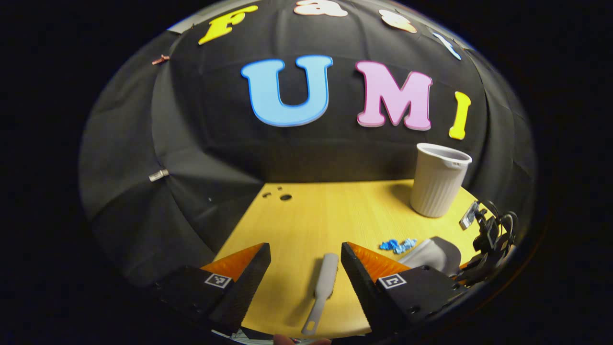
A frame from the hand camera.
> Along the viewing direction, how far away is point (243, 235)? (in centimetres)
Roughly 40.8 centimetres.
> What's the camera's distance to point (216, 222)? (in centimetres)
Somewhere near 64.0 centimetres.
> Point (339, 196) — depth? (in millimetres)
About 589 millimetres.
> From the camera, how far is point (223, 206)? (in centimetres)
I'd estimate 63.5 centimetres.
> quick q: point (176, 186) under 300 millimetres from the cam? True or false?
False.
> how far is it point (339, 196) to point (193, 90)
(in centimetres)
Roughly 78.7 centimetres in a straight line.
